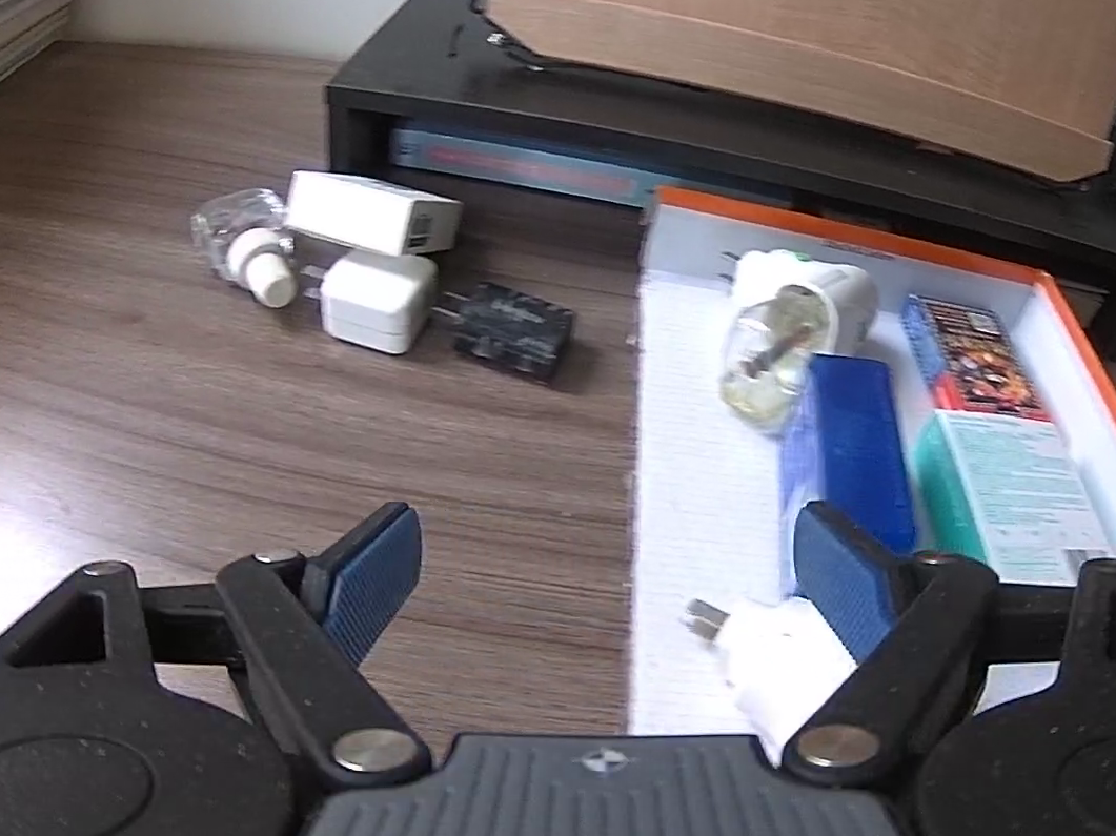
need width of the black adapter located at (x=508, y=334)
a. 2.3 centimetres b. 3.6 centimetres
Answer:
b.
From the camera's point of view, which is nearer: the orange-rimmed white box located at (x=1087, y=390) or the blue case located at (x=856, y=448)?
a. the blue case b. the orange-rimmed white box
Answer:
a.
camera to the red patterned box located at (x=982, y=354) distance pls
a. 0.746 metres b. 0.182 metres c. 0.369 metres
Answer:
c.
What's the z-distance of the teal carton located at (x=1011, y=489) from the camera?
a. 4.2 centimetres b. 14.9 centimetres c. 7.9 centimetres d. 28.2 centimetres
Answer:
d.
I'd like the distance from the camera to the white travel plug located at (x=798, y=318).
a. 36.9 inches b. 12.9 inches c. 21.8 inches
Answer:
b.
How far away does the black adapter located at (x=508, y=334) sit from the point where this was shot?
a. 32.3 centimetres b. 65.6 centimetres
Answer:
a.
